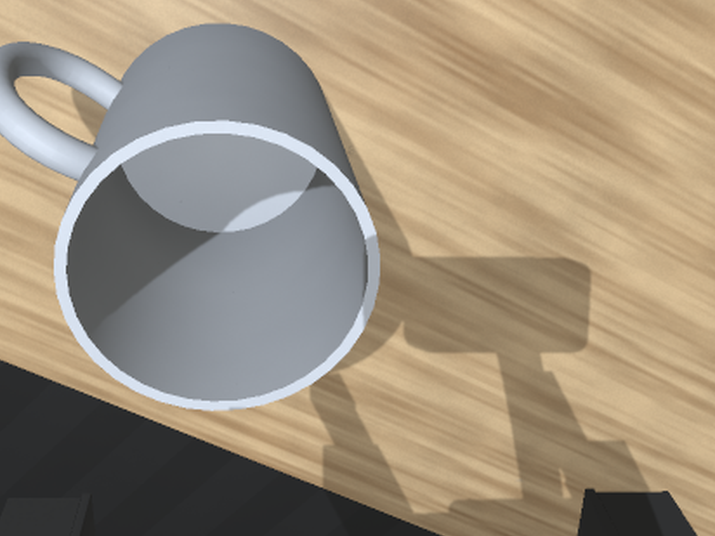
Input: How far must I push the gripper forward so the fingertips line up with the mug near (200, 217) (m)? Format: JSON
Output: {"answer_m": 0.206}
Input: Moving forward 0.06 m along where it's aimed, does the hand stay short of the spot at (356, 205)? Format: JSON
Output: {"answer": true}
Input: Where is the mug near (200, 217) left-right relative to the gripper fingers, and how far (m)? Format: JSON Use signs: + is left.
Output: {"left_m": 0.033}
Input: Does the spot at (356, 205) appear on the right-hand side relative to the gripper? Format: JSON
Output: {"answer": true}
